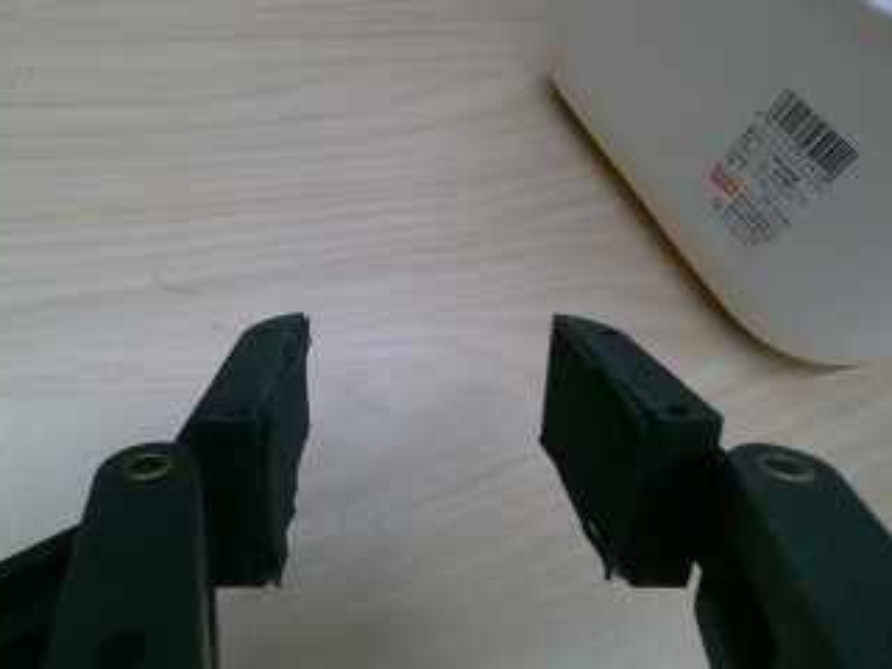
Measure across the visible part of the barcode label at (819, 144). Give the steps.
Physical size ≈ 2.3 cm
Endpoints: (776, 101), (843, 168)
Size in pixels = √((843 − 776)² + (168 − 101)²) = 95 px
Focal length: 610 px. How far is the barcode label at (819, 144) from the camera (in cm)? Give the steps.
Distance = focal length × physical size ÷ size in pixels = 610 × 2.3 ÷ 95 = 14.8 cm
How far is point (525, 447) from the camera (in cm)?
15.2
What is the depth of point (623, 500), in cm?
7.9
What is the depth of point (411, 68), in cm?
23.6
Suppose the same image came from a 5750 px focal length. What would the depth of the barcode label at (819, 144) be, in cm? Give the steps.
Distance = focal length × physical size ÷ size in pixels = 5750 × 2.3 ÷ 95 = 139.2 cm
